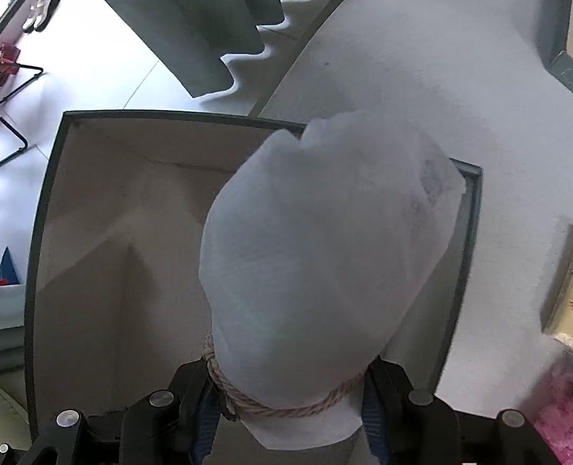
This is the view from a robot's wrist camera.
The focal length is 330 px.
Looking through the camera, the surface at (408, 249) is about 6.4 cm away.
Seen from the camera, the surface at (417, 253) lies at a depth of 6.5 cm.
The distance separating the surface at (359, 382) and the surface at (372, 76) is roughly 20.5 cm.
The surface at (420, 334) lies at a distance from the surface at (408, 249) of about 8.2 cm.
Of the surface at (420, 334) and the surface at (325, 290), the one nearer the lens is the surface at (325, 290).
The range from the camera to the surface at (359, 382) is 9.0 cm.
